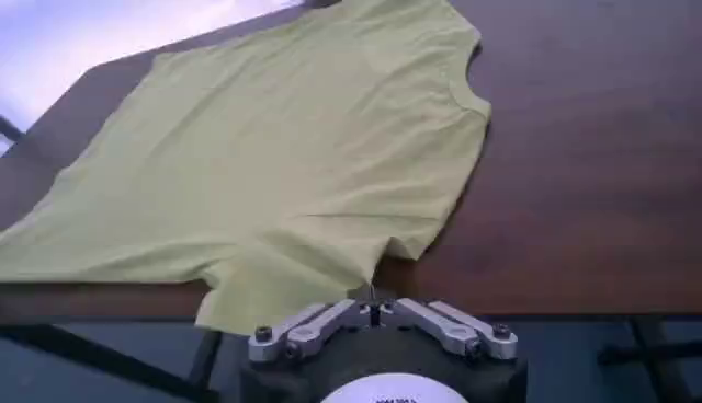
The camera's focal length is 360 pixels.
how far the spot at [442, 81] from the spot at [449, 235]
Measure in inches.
7.5 in or so.
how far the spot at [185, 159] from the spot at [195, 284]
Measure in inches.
7.8 in or so.
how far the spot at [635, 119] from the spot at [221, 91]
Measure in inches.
19.7 in or so.
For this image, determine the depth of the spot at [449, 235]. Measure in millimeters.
Close to 267 mm.
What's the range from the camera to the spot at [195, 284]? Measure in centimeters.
The camera is 32.3 cm from the spot at [195, 284].
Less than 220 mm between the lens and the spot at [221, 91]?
No
